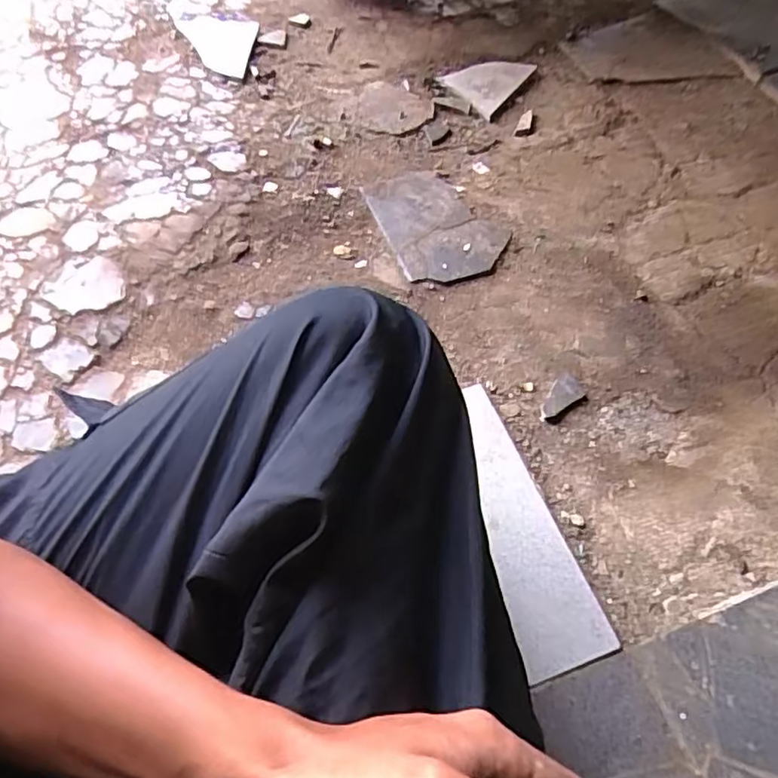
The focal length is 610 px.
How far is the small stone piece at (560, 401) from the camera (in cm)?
60.1
